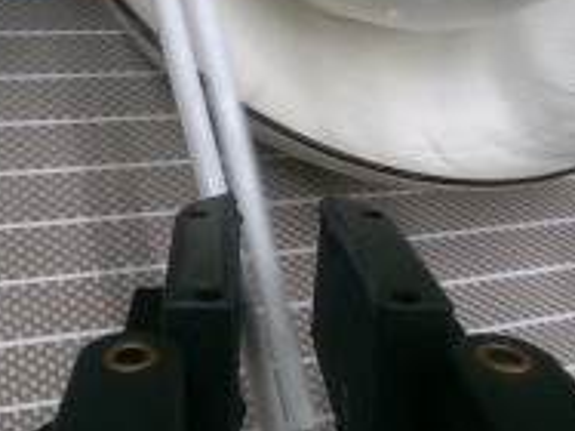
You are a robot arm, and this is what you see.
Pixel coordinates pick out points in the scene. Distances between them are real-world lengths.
The distance of point (198, 93) from point (244, 112) is about 10 mm.
Point (450, 392) has a depth from the camera of 72 mm.
The distance between the lens and point (10, 266) is 134 mm.
Seen from the camera, point (247, 198) lies at a depth of 106 mm.
Measured point to point, point (545, 401) and point (247, 198) are 54 mm apart.
Of point (244, 112) and point (536, 330), the one farther from the camera is point (536, 330).
Point (545, 401) sits 67 mm from the camera.
The camera sees point (198, 93) at a depth of 112 mm.
